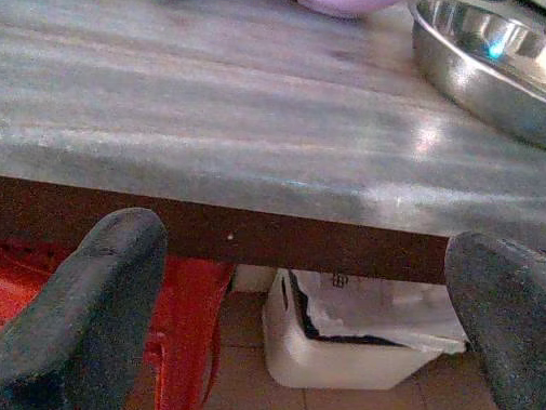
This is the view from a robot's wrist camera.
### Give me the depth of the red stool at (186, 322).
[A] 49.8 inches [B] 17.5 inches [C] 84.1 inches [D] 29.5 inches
[B]

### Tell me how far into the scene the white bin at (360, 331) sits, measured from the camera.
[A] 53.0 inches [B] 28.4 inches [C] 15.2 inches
[B]

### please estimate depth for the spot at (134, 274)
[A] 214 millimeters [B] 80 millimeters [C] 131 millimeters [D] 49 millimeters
[B]

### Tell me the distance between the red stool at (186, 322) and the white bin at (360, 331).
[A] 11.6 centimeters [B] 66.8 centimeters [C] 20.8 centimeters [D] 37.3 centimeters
[D]

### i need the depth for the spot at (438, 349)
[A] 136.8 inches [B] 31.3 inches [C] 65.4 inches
[B]

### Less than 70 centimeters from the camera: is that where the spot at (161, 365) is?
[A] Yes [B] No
[A]

